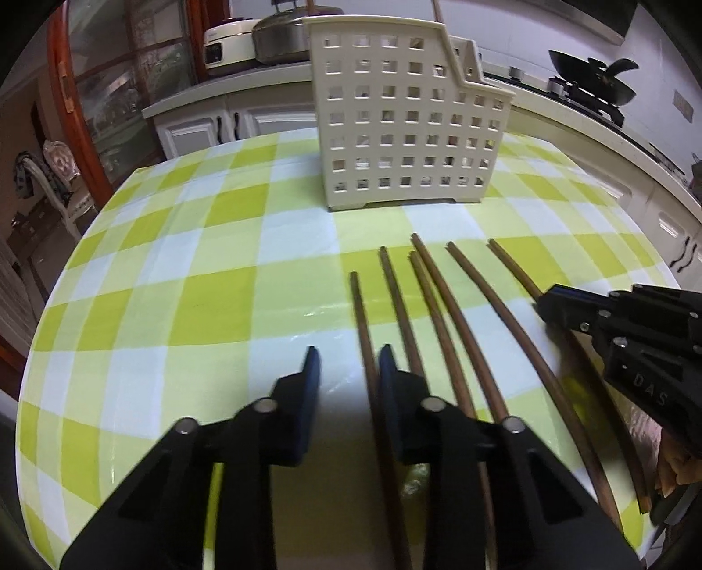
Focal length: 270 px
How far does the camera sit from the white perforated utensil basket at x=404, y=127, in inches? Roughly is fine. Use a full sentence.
The white perforated utensil basket at x=404, y=127 is at a depth of 6 inches.

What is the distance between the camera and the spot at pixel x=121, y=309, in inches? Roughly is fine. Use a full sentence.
The spot at pixel x=121, y=309 is at a depth of 6 inches.

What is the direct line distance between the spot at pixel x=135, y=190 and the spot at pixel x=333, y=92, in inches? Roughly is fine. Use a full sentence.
distance from the spot at pixel x=135, y=190 to the spot at pixel x=333, y=92 is roughly 14 inches

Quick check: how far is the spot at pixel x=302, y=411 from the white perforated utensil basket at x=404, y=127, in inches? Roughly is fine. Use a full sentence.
Taking depth into account, the spot at pixel x=302, y=411 and the white perforated utensil basket at x=404, y=127 are 7 inches apart.

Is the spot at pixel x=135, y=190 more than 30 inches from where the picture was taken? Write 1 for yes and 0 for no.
0

